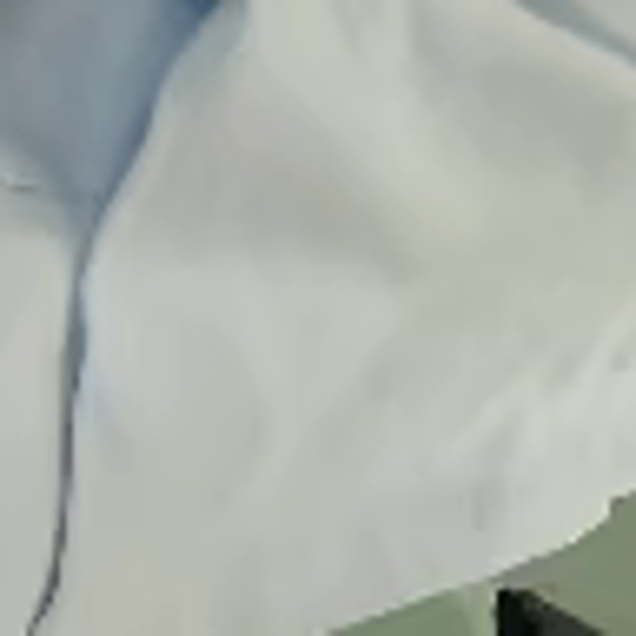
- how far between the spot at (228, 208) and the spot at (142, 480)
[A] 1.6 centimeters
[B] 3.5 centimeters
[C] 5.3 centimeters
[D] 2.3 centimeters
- [C] 5.3 centimeters
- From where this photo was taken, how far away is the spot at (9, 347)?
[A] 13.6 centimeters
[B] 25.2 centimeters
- [B] 25.2 centimeters
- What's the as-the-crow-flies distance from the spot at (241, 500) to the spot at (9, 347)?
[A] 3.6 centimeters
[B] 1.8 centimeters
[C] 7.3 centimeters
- [C] 7.3 centimeters
